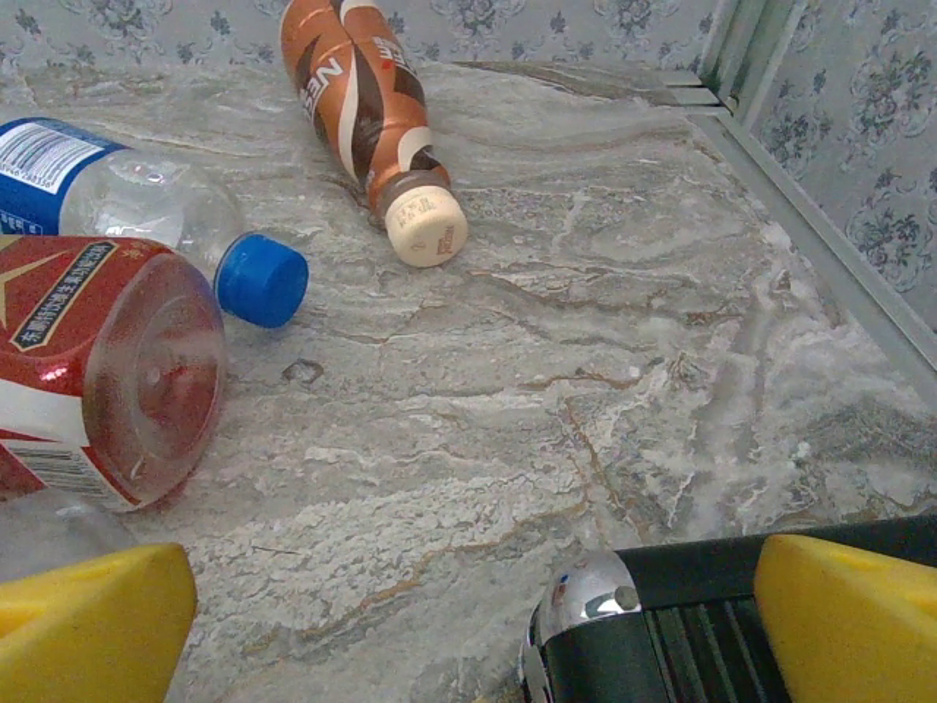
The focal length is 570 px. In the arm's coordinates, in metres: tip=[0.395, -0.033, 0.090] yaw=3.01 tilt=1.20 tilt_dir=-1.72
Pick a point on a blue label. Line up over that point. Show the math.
Blue label: at (44, 153)
Where the gripper would land: (463, 683)
Gap right in the picture ≈ -0.144 m
Gap up in the picture ≈ 0.144 m
Picture right, in the arm's axes = (cos(yaw), sin(yaw)) = (cos(3.01), sin(3.01)) = (-0.991, 0.131)
Picture up, in the arm's axes = (-sin(yaw), cos(yaw)) = (-0.131, -0.991)
Move = gap right * picture right + gap up * picture up = -0.144 * (-0.991, 0.131) + 0.144 * (-0.131, -0.991) = (0.124, -0.162) m
Target = tip + move = (0.395, -0.033) + (0.124, -0.162) = (0.519, -0.195) m
Length of the move = sqrt(0.124^2 + (-0.162)^2) = 0.204 m
Lined up before moving (within 0.02 m)? 0.204 >= 0.02, so no
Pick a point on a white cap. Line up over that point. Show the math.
White cap: at (428, 227)
Where the gripper would land: (463, 683)
Gap right in the picture ≈ -0.015 m
Gap up in the picture ≈ 0.155 m
Picture right, in the arm's axes = (cos(yaw), sin(yaw)) = (cos(3.01), sin(3.01)) = (-0.991, 0.131)
Picture up, in the arm's axes = (-sin(yaw), cos(yaw)) = (-0.131, -0.991)
Move = gap right * picture right + gap up * picture up = -0.015 * (-0.991, 0.131) + 0.155 * (-0.131, -0.991) = (-0.005, -0.156) m
Target = tip + move = (0.395, -0.033) + (-0.005, -0.156) = (0.390, -0.189) m
Length of the move = sqrt((-0.005)^2 + (-0.156)^2) = 0.156 m
Lined up before moving (within 0.02 m)? 0.156 >= 0.02, so no
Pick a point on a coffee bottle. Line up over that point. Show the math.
Coffee bottle: at (359, 88)
Where the gripper would land: (463, 683)
Gap right in the picture ≈ -0.047 m
Gap up in the picture ≈ 0.219 m
Picture right, in the arm's axes = (cos(yaw), sin(yaw)) = (cos(3.01), sin(3.01)) = (-0.991, 0.131)
Picture up, in the arm's axes = (-sin(yaw), cos(yaw)) = (-0.131, -0.991)
Move = gap right * picture right + gap up * picture up = -0.047 * (-0.991, 0.131) + 0.219 * (-0.131, -0.991) = (0.018, -0.223) m
Target = tip + move = (0.395, -0.033) + (0.018, -0.223) = (0.413, -0.256) m
Length of the move = sqrt(0.018^2 + (-0.223)^2) = 0.224 m
Lined up before moving (within 0.02 m)? 0.224 >= 0.02, so no
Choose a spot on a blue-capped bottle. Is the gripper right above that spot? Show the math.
Blue-capped bottle: at (69, 182)
Where the gripper would land: (463, 683)
Gap right in the picture ≈ -0.133 m
Gap up in the picture ≈ 0.133 m
Picture right, in the arm's axes = (cos(yaw), sin(yaw)) = (cos(3.01), sin(3.01)) = (-0.991, 0.131)
Picture up, in the arm's axes = (-sin(yaw), cos(yaw)) = (-0.131, -0.991)
Move = gap right * picture right + gap up * picture up = -0.133 * (-0.991, 0.131) + 0.133 * (-0.131, -0.991) = (0.114, -0.149) m
Target = tip + move = (0.395, -0.033) + (0.114, -0.149) = (0.509, -0.182) m
Length of the move = sqrt(0.114^2 + (-0.149)^2) = 0.188 m
Lined up (within 0.02 m)? 0.188 >= 0.02, so no
